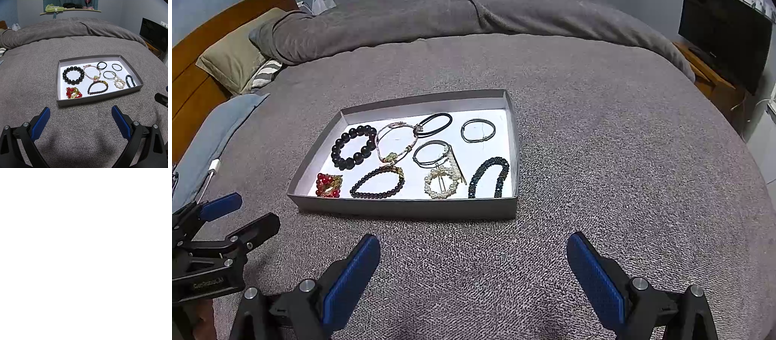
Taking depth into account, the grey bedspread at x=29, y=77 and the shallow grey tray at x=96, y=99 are 28 cm apart.
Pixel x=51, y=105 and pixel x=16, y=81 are 23 cm apart.
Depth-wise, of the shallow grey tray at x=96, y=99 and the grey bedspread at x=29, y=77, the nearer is the shallow grey tray.
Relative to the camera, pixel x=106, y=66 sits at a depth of 33 cm.
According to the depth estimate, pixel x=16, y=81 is 27 cm from the camera.
